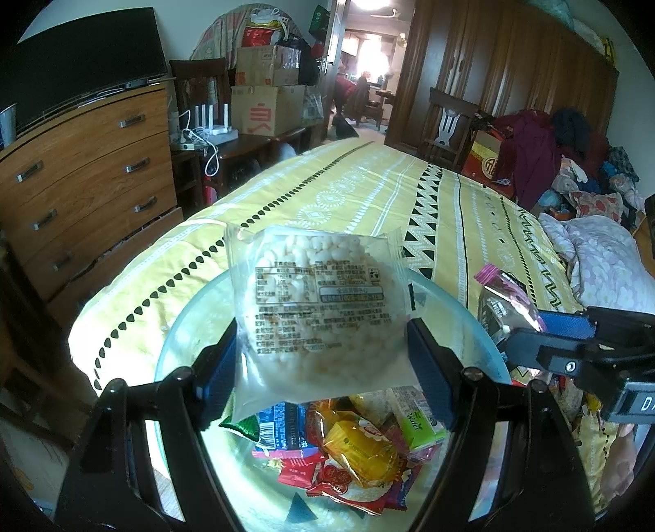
lens-to-spot at 378,86 distance (cm): 336.0
depth at the spot at 147,208 (cm): 83.2
the spot at 312,475 distance from viewpoint (cm): 17.5
the spot at 348,53 vs the spot at 489,190 nearer: spot at 489,190
